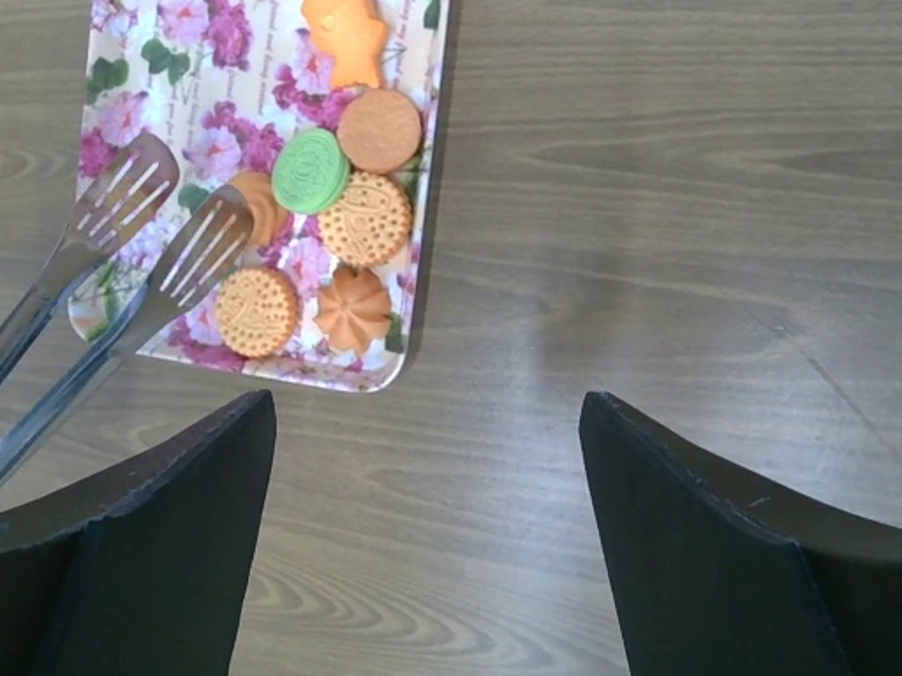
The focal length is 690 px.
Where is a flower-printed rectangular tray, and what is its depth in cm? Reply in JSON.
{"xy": [203, 60], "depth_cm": 37.9}
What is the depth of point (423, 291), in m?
0.347
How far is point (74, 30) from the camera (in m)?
0.414
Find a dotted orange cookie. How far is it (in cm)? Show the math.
Position in the image: (369, 224)
Edge pixels: (338, 258), (398, 186)
Apparent size = sqrt((398 - 338)^2 + (258 - 186)^2) = 94 px
Physical size: about 4.6 cm
Distance = focal length * physical size / apparent size = 690 * 4.6 / 94 = 33.8 cm
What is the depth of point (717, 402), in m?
0.306
